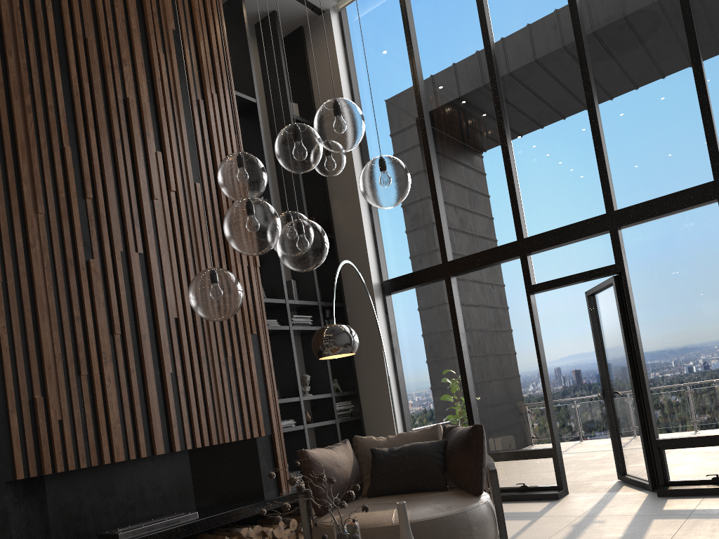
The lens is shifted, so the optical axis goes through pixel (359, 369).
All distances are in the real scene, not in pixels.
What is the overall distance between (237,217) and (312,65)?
572 cm

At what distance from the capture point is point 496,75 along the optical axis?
6.11 meters

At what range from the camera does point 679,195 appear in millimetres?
5148

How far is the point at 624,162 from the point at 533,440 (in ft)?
8.89

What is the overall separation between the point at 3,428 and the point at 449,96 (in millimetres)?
5289

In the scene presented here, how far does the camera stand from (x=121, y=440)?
4.54 meters

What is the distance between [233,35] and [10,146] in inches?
134

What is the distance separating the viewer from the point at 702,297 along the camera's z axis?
17.0 feet

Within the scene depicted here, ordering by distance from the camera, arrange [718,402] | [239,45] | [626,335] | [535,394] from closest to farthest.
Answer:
[718,402] → [626,335] → [535,394] → [239,45]

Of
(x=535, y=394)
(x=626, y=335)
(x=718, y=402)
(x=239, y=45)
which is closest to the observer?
(x=718, y=402)

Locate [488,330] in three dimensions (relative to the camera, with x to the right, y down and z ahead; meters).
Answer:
(1.34, -0.40, 6.38)

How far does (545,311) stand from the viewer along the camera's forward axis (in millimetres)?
23603

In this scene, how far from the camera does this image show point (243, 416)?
18.0 ft

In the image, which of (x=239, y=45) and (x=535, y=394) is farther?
(x=239, y=45)

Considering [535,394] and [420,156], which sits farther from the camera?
[420,156]

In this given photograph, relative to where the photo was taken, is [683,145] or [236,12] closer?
[683,145]

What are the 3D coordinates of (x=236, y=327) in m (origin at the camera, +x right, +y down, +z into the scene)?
(-1.12, -0.38, 5.61)

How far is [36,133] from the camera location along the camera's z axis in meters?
4.41

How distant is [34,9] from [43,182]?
4.41 feet

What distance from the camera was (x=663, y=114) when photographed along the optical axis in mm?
5290

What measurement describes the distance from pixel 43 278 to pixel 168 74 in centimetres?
235

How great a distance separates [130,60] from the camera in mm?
5153

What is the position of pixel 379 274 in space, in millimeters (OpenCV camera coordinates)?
(230, -1089, 7058)
